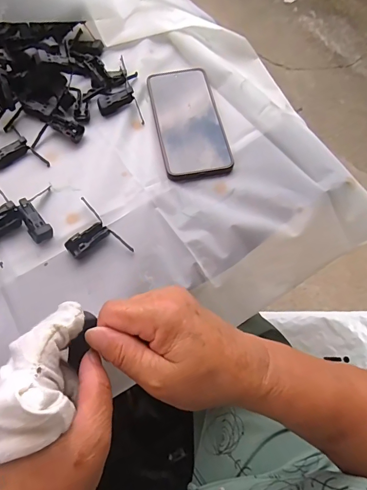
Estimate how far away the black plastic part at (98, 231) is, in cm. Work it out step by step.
Opposite edges: (80, 197), (133, 252)
Real size ≈ 8.0 cm
Size in pixels = √((133 − 80)² + (252 − 197)²) = 76 px
Focal length ≈ 380 px
Depth = focal length × real size ÷ size in pixels = 380 × 8.0 ÷ 76 = 40.0 cm
